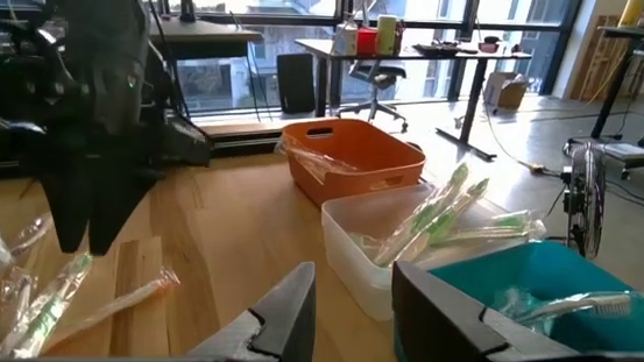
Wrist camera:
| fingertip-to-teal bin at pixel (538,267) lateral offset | 191 mm right |
